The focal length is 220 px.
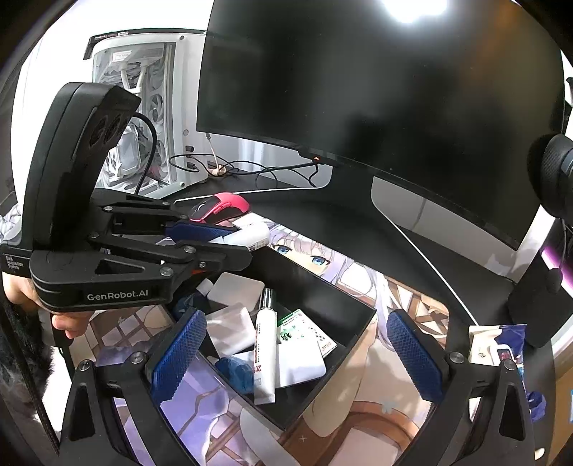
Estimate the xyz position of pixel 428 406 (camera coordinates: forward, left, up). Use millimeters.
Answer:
(132, -140, -170)

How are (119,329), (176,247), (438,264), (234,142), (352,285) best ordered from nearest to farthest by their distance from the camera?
(176,247), (119,329), (352,285), (438,264), (234,142)

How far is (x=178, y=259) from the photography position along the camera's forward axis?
0.111 m

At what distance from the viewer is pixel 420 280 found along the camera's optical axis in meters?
0.290

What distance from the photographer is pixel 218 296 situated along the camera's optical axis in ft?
0.720

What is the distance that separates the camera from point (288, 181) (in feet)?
1.848

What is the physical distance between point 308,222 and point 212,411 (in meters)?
0.335

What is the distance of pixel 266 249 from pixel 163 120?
0.428m

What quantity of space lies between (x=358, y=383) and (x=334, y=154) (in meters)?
0.272

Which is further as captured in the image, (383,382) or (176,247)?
(383,382)

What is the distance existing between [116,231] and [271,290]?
0.153 metres

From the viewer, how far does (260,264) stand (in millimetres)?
235

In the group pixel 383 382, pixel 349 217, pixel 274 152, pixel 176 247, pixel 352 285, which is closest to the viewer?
pixel 176 247

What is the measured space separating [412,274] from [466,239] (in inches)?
8.06

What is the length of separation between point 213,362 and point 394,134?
312mm

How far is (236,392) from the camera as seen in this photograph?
0.101 m

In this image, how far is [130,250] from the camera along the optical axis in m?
0.098

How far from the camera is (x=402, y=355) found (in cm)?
8.1

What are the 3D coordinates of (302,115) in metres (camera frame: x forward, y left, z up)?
(0.278, -0.021, 0.165)

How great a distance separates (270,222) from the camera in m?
0.396

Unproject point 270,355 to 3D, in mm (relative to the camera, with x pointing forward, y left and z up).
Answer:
(154, 14, -96)

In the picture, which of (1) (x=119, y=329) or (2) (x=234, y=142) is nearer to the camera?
(1) (x=119, y=329)
